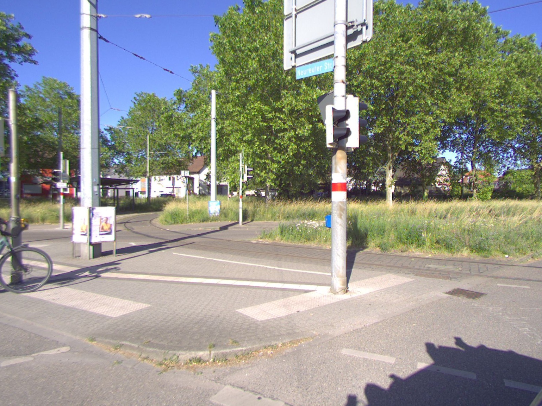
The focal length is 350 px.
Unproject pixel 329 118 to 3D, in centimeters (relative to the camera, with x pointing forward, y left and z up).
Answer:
(538, -90, 128)

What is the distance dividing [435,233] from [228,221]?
36.8 feet

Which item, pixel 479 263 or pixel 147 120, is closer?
pixel 479 263

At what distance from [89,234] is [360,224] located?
7474mm

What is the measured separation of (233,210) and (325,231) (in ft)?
30.6

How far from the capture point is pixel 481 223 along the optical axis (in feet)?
32.8

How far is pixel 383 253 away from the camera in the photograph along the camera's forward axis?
906 centimetres

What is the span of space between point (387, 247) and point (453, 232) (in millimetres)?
1845

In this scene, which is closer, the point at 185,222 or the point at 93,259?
the point at 93,259

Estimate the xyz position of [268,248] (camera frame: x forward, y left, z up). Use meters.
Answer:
(10.28, 0.07, -1.28)

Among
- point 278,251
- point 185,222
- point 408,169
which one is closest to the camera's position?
point 278,251

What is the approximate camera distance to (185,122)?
31315mm

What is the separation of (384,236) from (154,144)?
143 feet

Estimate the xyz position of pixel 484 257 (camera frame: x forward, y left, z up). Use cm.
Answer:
(852, -533, -131)

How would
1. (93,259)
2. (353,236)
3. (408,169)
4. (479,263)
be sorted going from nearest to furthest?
(479,263)
(93,259)
(353,236)
(408,169)

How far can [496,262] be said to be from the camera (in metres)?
7.82

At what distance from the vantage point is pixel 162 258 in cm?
873

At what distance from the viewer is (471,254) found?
28.7 ft

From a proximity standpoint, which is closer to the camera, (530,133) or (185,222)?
(185,222)

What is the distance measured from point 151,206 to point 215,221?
22.7m

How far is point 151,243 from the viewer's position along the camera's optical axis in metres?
11.4

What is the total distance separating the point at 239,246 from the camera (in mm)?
10756

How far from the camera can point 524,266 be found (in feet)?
24.1
